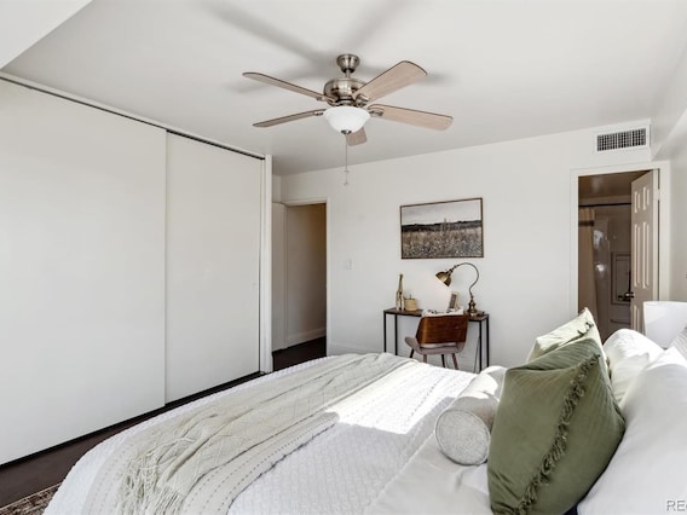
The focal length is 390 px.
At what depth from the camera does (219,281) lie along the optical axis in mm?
3893

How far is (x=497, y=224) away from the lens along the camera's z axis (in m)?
3.81

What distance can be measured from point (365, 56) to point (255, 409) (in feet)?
6.20

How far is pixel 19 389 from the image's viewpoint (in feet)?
8.27

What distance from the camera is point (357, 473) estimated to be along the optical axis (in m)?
1.19

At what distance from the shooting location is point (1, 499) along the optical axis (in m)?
2.15

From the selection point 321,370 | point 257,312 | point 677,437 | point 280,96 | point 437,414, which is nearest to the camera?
point 677,437

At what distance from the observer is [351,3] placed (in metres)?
1.74

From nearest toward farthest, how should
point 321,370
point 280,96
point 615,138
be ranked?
point 321,370
point 280,96
point 615,138

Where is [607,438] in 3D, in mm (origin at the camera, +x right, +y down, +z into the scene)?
(616, 421, 889)

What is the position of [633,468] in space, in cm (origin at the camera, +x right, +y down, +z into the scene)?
(59, 43, 77)

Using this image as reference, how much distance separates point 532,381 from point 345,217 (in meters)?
3.92

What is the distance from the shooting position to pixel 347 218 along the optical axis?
4.77m

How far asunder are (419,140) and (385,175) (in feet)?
2.66

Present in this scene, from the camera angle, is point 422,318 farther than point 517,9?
Yes

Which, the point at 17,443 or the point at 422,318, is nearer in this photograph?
the point at 17,443

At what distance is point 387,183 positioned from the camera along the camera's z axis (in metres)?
4.47

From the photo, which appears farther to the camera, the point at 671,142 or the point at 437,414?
the point at 671,142

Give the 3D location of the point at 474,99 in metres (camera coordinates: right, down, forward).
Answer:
(0.94, -1.13, 2.78)

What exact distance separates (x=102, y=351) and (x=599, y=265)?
6.07 meters

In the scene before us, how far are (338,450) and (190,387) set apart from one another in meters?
2.70

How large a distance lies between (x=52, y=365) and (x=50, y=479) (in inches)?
27.5

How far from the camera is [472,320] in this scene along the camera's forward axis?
3.63 m
